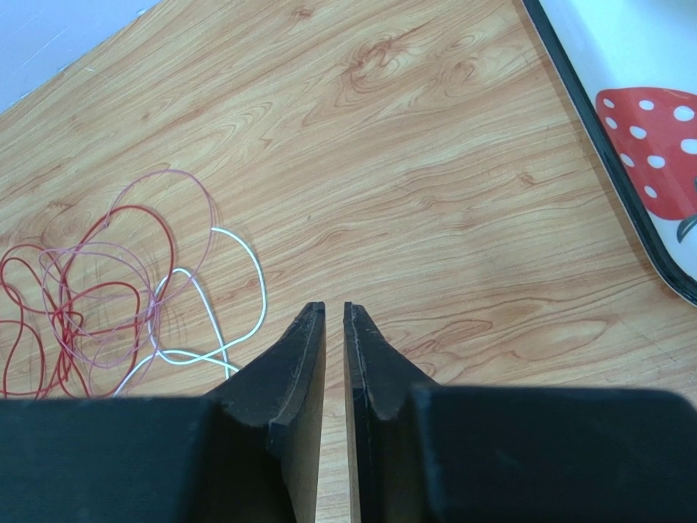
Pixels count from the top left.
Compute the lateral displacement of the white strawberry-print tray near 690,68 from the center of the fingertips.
0.167 meters to the right.

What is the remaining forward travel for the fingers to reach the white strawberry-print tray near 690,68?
Approximately 0.128 meters.

